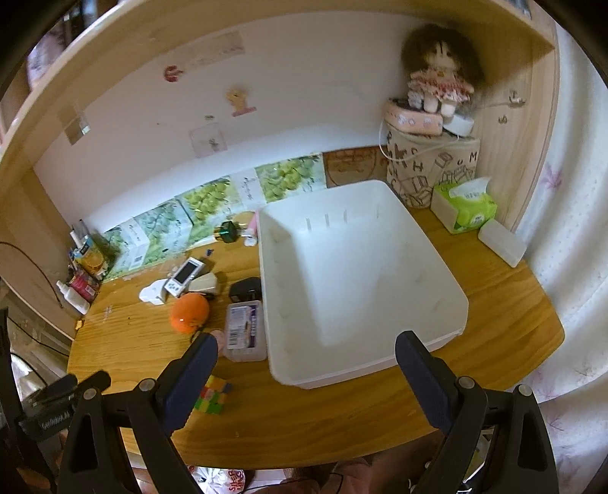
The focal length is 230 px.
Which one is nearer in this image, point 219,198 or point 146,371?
point 146,371

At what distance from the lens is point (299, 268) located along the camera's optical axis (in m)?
0.489

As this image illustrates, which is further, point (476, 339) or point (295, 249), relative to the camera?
point (295, 249)

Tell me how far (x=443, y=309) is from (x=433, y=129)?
1.226 feet

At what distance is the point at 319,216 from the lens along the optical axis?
0.530 meters

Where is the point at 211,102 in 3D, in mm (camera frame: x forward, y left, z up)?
(436, 219, 375)

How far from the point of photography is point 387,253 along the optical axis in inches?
18.28

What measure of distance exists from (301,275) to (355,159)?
349mm

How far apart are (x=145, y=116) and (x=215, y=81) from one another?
0.200 meters

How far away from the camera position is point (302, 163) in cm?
59.6

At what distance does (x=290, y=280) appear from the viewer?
1.546ft

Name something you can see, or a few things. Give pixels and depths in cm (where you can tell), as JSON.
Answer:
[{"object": "white block", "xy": [502, 243], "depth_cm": 39.2}, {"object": "empty white bin", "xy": [357, 281], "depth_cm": 44.5}, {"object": "black adapter", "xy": [246, 289], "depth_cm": 43.0}, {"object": "doll", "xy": [437, 95], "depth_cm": 33.3}, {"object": "clear plastic case", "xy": [246, 329]}, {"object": "colourful puzzle cube", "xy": [213, 396], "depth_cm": 30.2}]

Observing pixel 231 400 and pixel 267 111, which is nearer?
pixel 231 400

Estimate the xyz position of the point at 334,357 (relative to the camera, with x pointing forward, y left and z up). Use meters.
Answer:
(0.361, -0.048, -0.156)

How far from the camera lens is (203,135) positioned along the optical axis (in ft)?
1.629

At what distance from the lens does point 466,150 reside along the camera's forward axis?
0.407 meters

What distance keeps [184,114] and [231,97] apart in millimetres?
123

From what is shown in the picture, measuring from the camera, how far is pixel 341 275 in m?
0.460
